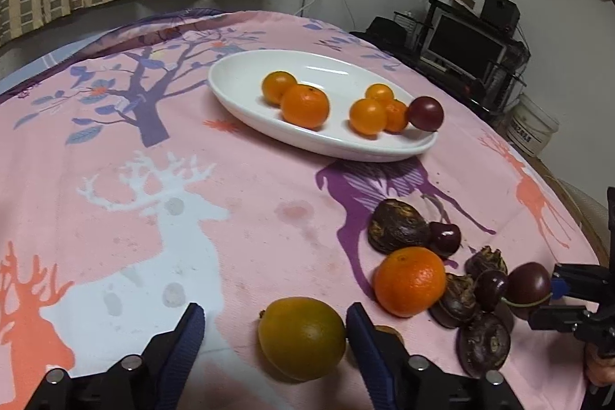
If the photo were rotated a quarter turn counterclockwise, would the orange at (x=409, y=281) end up nearer the bottom or top? -> top
Dragging a cursor across the photo from the left edge to the right edge, which would it pass first, the orange at (x=409, y=281) or the yellowish fruit at (x=301, y=332)? -> the yellowish fruit
